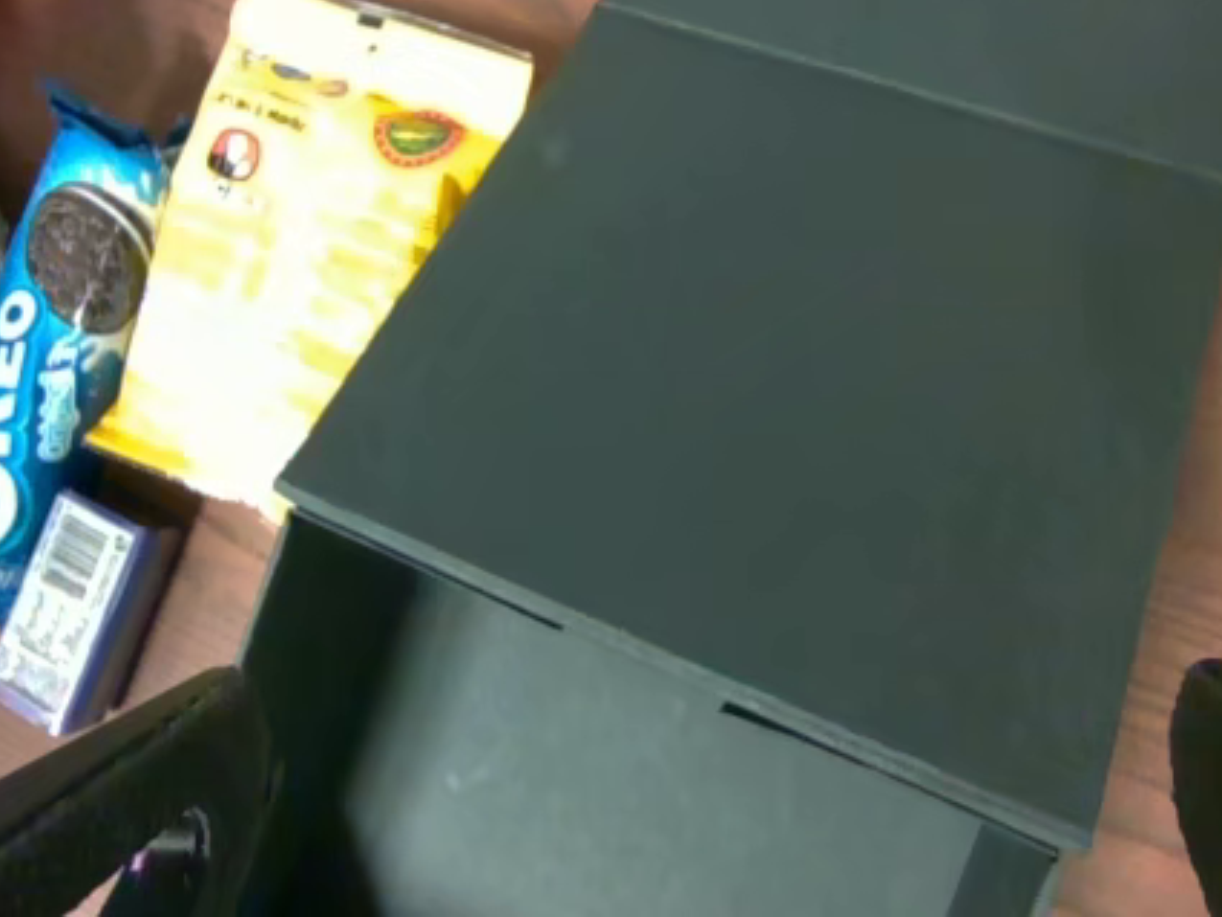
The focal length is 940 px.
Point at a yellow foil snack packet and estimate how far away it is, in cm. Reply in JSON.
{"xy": [357, 113], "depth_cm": 29.0}
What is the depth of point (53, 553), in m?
0.314
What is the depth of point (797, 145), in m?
0.268
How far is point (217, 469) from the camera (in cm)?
30.5
